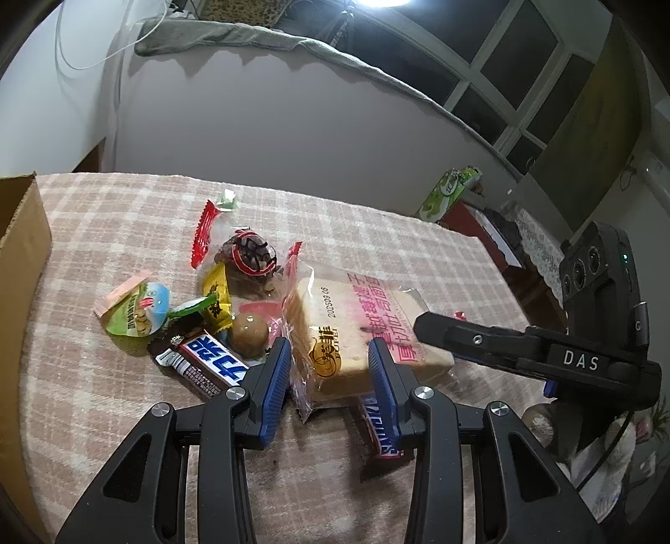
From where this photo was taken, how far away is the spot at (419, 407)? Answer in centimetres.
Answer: 7.1 centimeters
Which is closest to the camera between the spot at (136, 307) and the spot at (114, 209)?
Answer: The spot at (136, 307)
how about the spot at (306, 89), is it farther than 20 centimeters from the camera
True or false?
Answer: True
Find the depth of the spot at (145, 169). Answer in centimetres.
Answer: 53.7 centimeters
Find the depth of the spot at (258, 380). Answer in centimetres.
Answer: 8.6 centimeters
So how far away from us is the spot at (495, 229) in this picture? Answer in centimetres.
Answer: 83.6 centimeters
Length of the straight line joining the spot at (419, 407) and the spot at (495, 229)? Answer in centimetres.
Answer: 100.4 centimeters
